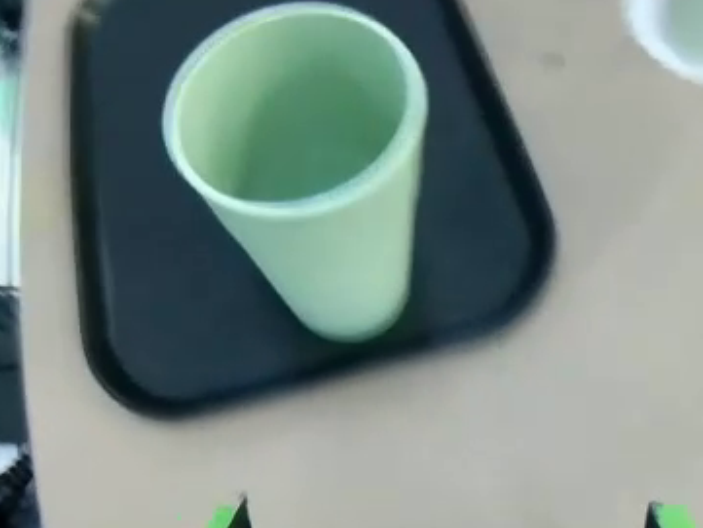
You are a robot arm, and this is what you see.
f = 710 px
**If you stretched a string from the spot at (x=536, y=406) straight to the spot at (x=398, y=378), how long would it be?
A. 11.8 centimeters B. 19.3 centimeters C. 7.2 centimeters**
C. 7.2 centimeters

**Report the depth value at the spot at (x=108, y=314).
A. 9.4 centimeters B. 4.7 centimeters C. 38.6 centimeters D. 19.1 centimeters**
C. 38.6 centimeters

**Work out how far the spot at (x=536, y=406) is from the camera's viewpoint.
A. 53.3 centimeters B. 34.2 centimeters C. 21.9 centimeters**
B. 34.2 centimeters

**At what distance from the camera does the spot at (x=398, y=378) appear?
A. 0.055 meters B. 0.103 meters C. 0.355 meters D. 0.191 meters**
C. 0.355 meters

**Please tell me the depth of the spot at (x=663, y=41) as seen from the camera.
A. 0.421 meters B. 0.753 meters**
A. 0.421 meters

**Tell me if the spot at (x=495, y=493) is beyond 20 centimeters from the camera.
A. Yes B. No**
A. Yes

